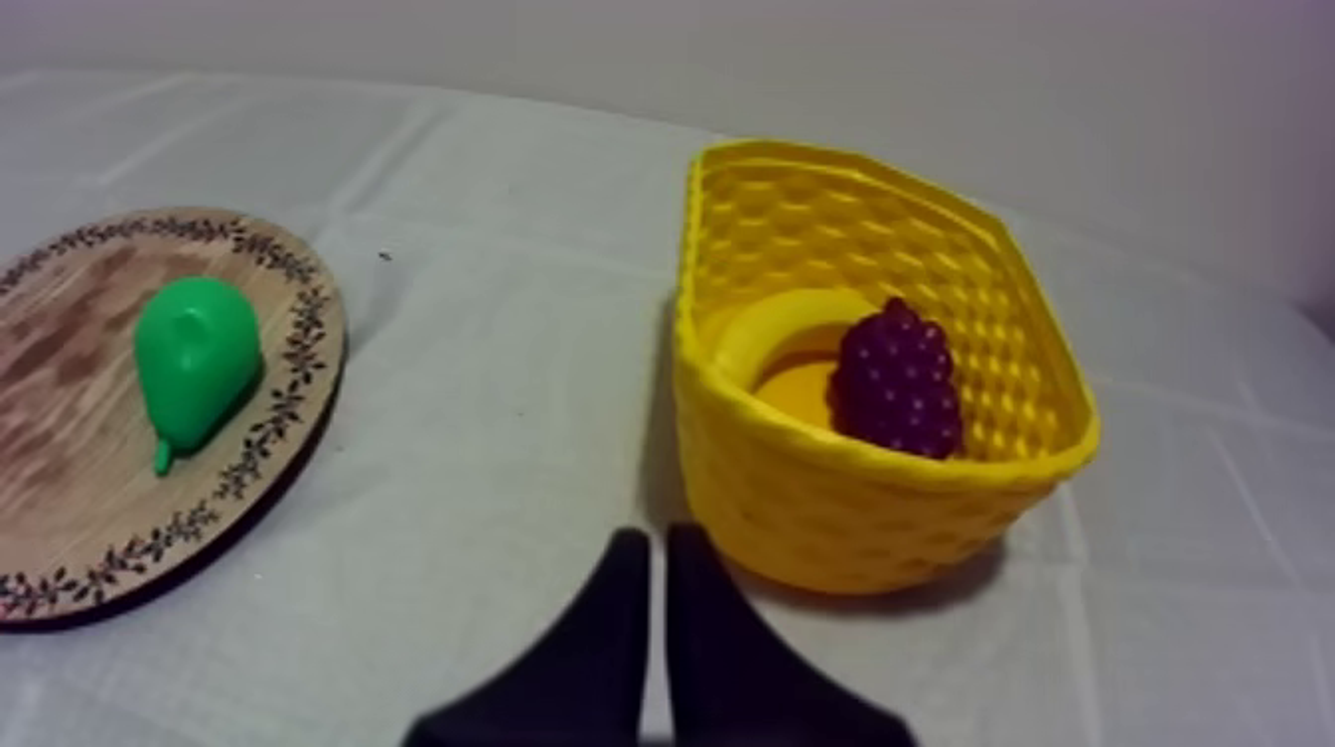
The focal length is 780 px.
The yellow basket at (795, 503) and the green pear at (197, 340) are 262 mm apart.
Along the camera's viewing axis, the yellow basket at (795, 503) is 265 mm out.
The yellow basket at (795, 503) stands 103 mm high.
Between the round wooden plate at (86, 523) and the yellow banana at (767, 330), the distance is 343 mm.
